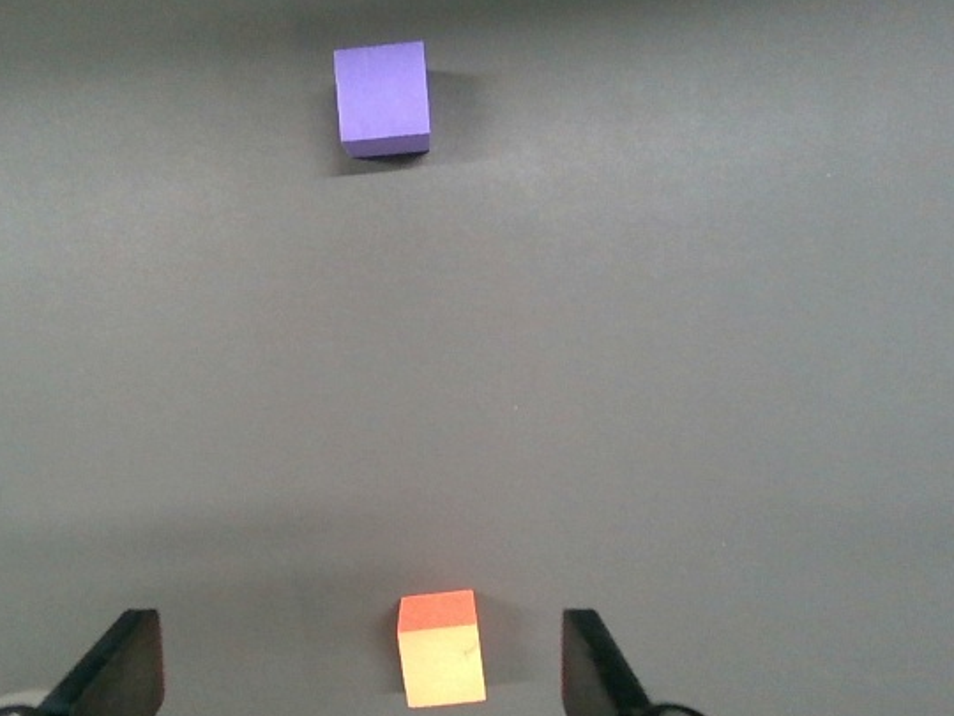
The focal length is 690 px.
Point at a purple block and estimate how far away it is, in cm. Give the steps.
Pixel: (382, 80)
Edge pixels: (378, 46), (386, 153)
Span in pixels = √((386 - 378)² + (153 - 46)²) = 107 px
Physical span ≈ 7.3 cm
Distance = focal length · physical span / span in pixels = 690 · 7.3 / 107 = 47.1 cm
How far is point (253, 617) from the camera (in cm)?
59.4
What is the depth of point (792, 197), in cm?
52.4
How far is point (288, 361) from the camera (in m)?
0.559
